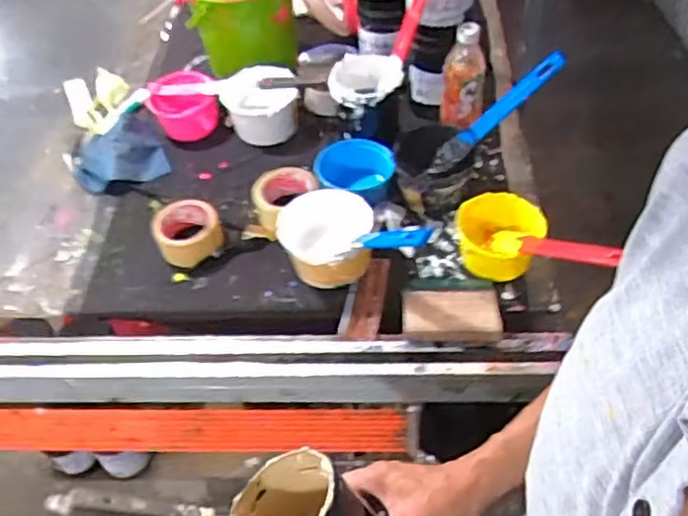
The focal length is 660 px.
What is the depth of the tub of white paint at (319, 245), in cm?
92.3
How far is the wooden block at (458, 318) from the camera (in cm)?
84.3
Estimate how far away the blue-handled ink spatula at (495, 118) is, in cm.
95.8
